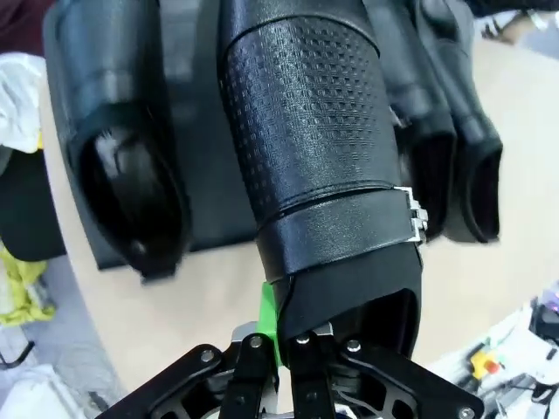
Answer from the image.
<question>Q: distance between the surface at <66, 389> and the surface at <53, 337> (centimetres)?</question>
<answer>about 34.4 cm</answer>
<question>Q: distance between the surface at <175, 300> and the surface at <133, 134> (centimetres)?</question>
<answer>about 26.5 cm</answer>
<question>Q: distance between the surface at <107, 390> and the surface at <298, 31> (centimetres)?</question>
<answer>about 176.5 cm</answer>
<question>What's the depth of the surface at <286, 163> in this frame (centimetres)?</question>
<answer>about 10.9 cm</answer>
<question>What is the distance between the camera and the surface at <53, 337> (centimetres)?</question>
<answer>about 116.5 cm</answer>
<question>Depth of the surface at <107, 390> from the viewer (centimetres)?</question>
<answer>about 127.9 cm</answer>
